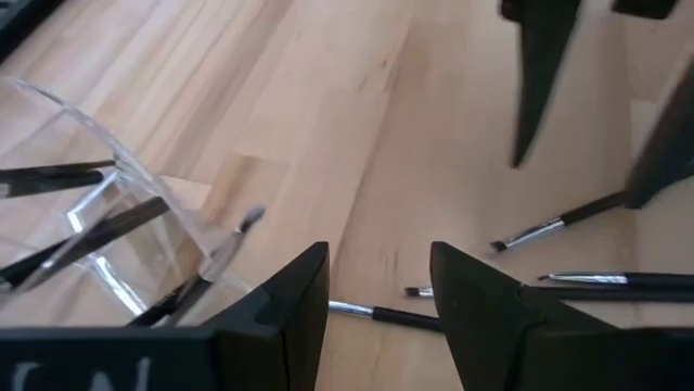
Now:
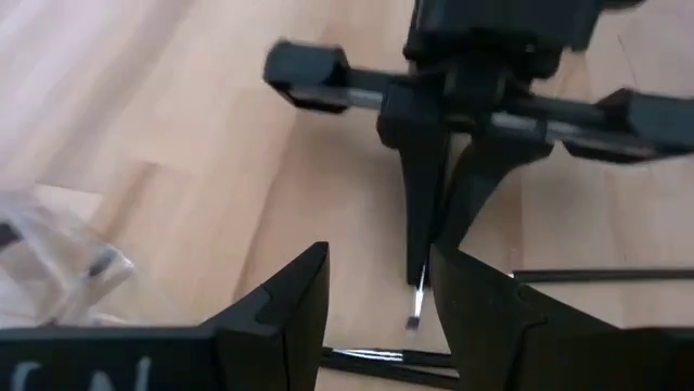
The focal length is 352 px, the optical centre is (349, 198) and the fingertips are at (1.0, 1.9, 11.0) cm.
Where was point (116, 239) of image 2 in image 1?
[224, 221]
